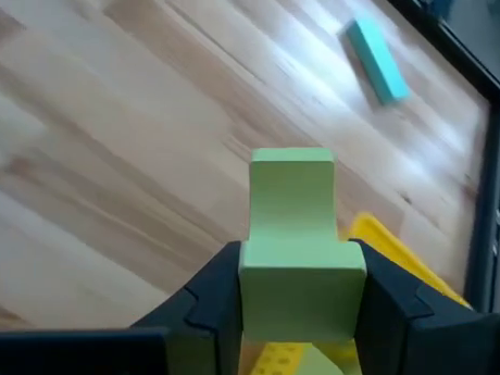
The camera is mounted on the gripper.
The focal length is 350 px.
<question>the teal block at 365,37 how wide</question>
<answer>3.2 centimetres</answer>
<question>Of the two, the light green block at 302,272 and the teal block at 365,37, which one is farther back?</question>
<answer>the teal block</answer>
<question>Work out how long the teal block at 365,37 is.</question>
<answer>9.2 centimetres</answer>
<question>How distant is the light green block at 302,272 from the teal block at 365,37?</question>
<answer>32.7 centimetres</answer>
